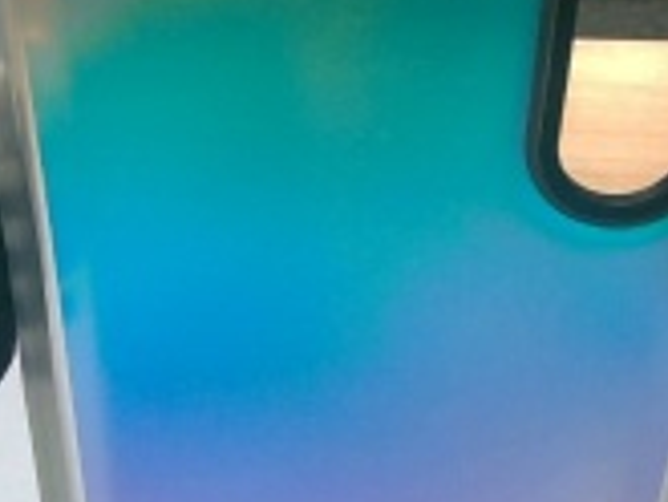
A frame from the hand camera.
<question>Quick one: depth of the spot at pixel column 46, row 184?</question>
<answer>80 millimeters.</answer>
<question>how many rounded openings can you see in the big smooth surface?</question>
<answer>there's one, partly cut off at the upper right.</answer>
<question>What's the depth to the spot at column 354, row 350?</question>
<answer>89 millimeters.</answer>
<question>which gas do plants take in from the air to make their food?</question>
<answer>they take in carbon dioxide.</answer>
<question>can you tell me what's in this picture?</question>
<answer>it's a blurry close-up of a smooth surface fading from green to blue to purple, with a dark-rimmed opening at the upper right showing something that looks like pale wood.</answer>
<question>How far away does the spot at pixel column 103, row 483 sit from the point where this was shot?</question>
<answer>96 millimeters.</answer>
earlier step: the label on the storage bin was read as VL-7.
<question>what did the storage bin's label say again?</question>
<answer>it said VL-7.</answer>
<question>I need the actual distance from the spot at pixel column 216, row 34 to the spot at column 354, row 350, not the on-screen one.</question>
<answer>35 millimeters.</answer>
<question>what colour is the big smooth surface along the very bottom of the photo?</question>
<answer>it's a purplish blue down there.</answer>
